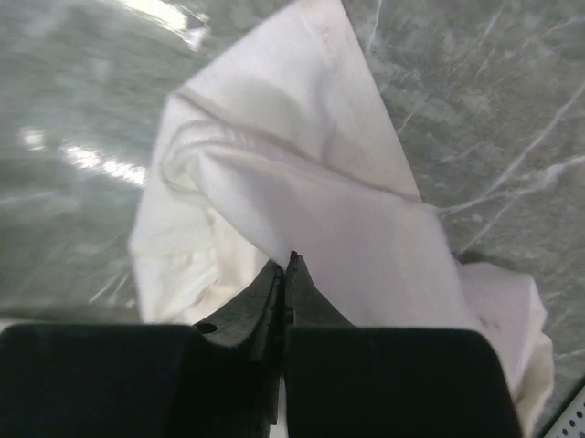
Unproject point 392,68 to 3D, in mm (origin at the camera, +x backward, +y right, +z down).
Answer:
(-193, 50, -80)

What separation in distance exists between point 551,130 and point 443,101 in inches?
3.07

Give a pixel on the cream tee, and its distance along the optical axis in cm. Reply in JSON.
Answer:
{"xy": [302, 182], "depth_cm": 18.7}

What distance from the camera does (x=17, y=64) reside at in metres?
0.165

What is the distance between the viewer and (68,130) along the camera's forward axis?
0.588 feet

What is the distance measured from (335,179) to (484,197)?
10.8 centimetres

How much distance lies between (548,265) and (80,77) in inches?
12.72

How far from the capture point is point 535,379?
0.874ft

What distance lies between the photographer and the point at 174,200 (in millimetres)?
200

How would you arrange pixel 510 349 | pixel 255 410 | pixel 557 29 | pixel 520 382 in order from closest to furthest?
1. pixel 255 410
2. pixel 557 29
3. pixel 510 349
4. pixel 520 382

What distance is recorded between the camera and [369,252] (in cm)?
20.2

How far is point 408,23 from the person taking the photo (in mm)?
185

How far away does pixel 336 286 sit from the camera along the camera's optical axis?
7.62 inches

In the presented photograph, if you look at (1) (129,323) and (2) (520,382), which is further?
(2) (520,382)

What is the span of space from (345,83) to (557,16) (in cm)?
12.3

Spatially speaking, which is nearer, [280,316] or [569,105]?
[280,316]

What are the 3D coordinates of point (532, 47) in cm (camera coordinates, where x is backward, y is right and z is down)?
(-20.0, 13.1, -9.6)

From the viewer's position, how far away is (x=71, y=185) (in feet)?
0.623
